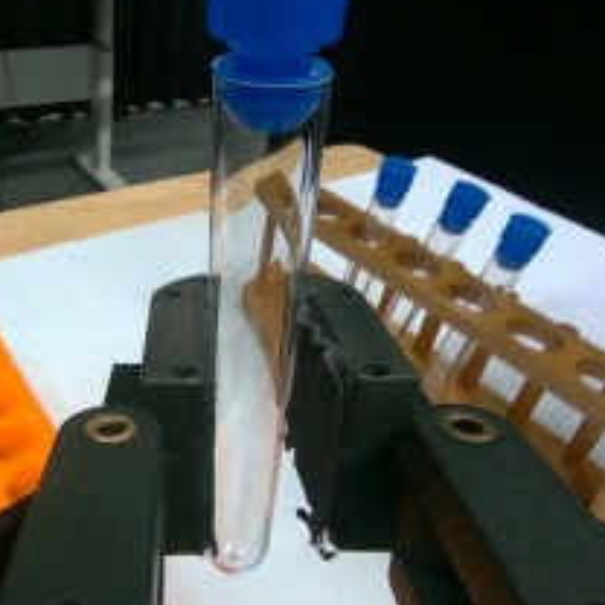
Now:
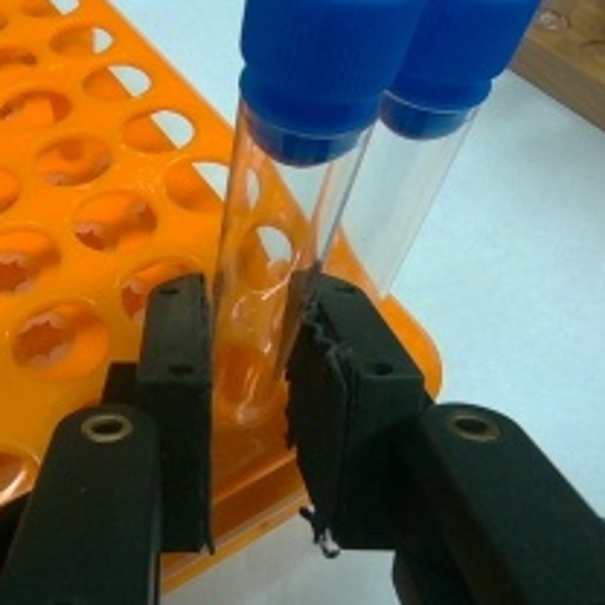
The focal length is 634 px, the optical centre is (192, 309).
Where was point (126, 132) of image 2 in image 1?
hidden
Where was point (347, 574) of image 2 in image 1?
out of view
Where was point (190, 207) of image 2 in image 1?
out of view
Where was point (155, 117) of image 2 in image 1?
hidden
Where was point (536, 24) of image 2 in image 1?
hidden
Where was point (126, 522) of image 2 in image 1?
on the gripper
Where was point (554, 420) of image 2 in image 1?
out of view
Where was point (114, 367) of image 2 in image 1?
on the gripper
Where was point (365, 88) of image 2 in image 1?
on the gripper
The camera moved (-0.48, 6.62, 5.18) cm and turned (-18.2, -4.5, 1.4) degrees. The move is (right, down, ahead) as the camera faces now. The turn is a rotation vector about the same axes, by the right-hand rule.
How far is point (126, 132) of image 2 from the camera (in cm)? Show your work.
Same point in image 1: hidden, so can't triangulate
Depth by eye ≈ 15.6 cm
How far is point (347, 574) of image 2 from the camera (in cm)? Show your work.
Same point in image 1: out of view, so can't triangulate
Depth by eye ≈ 14.1 cm
